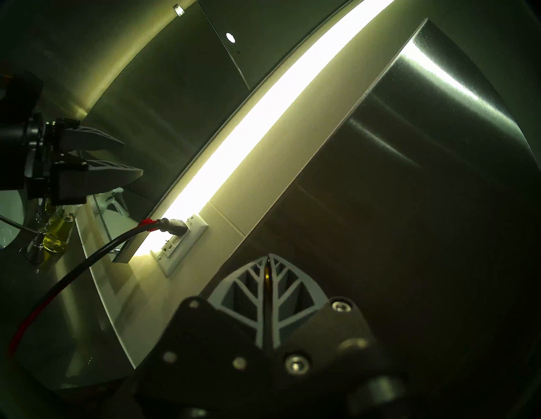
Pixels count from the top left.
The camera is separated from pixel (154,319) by 13.1 inches.
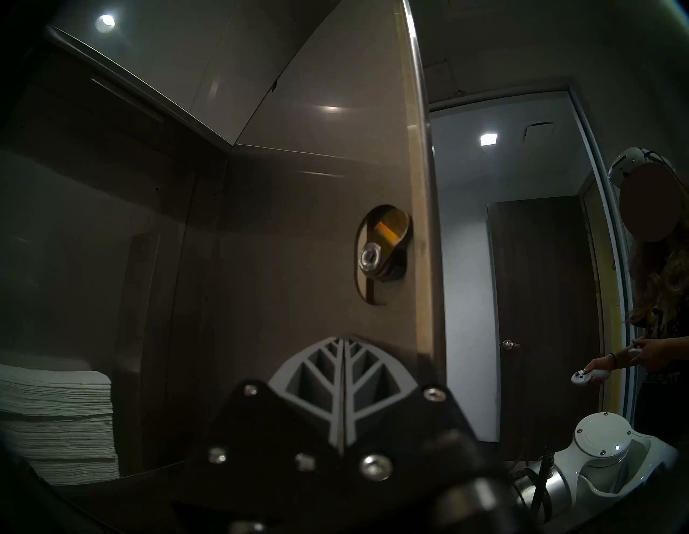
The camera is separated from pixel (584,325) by 82.1 inches.
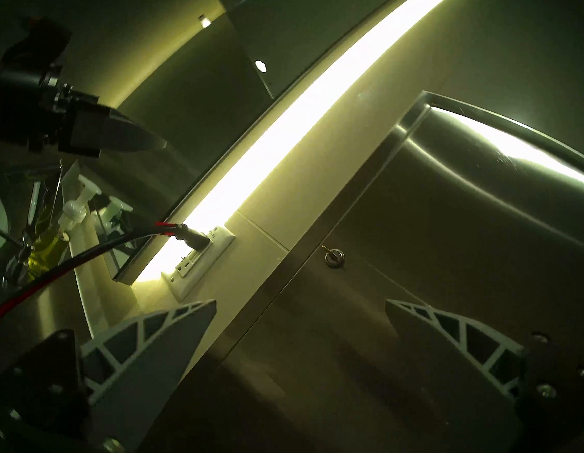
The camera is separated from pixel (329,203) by 12.4 inches.
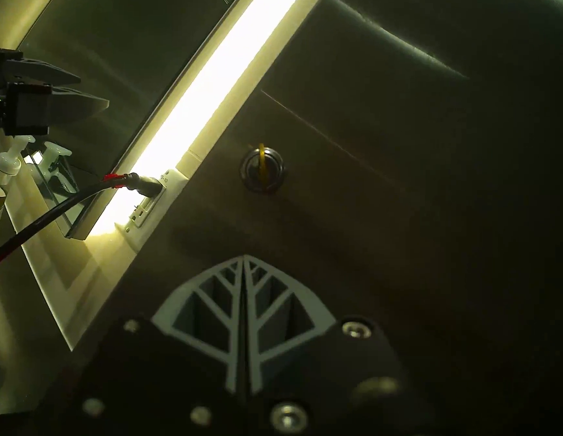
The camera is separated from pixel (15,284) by 17.0 inches.
